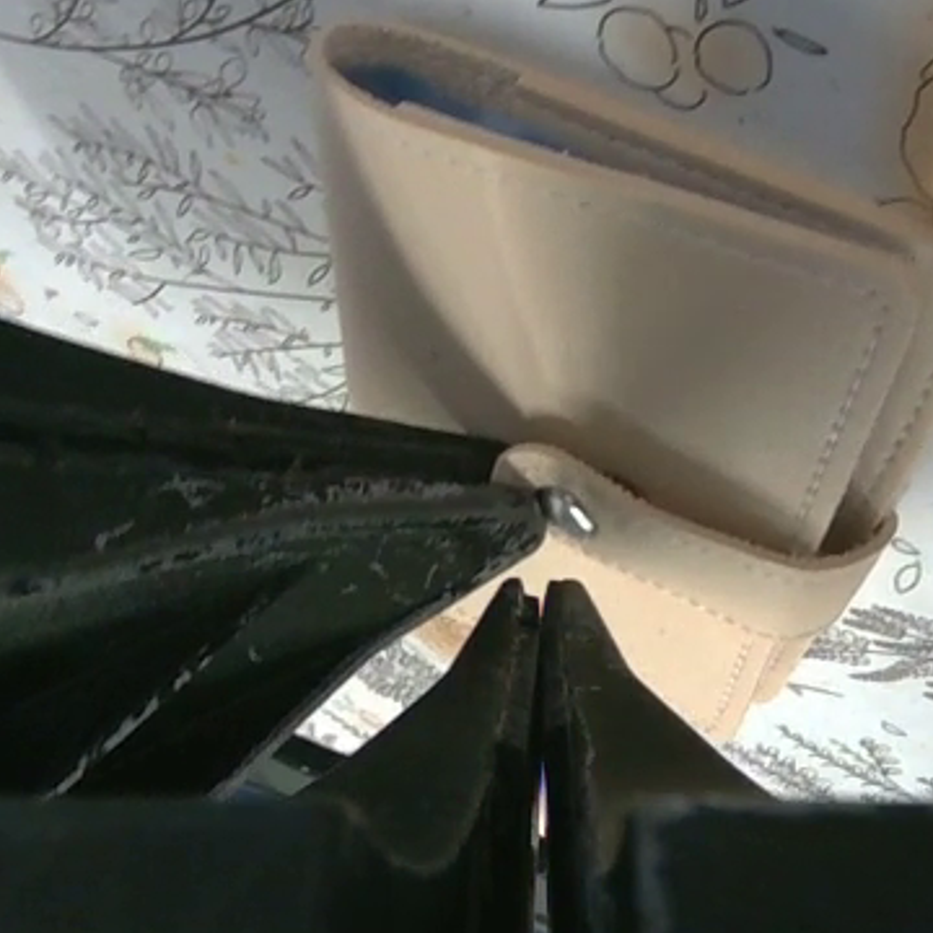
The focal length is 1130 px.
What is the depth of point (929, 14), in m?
0.100
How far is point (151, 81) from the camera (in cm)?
15.9
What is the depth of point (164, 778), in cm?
13.8
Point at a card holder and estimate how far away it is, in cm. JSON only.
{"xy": [633, 307], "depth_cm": 12.6}
